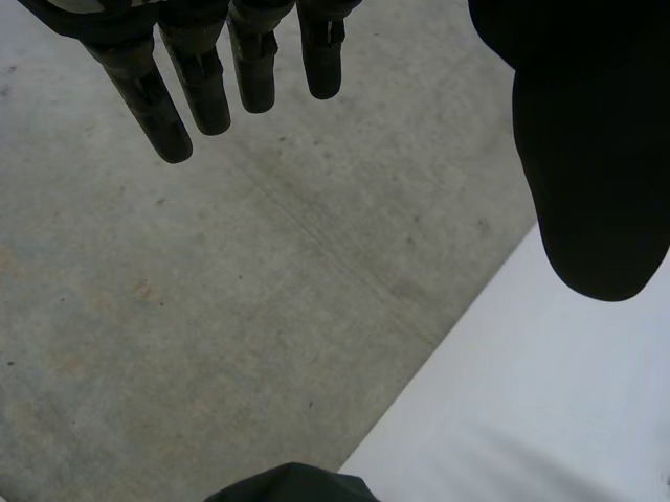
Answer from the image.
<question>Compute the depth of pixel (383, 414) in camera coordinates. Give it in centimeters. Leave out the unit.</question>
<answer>66</answer>
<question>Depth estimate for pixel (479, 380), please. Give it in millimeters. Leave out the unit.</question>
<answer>496</answer>
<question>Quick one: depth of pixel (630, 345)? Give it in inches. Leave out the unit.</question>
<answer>14</answer>
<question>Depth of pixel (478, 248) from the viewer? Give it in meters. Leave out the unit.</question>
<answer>0.72</answer>
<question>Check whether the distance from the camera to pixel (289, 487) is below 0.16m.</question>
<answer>no</answer>
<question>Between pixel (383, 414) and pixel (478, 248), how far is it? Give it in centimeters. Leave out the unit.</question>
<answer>33</answer>
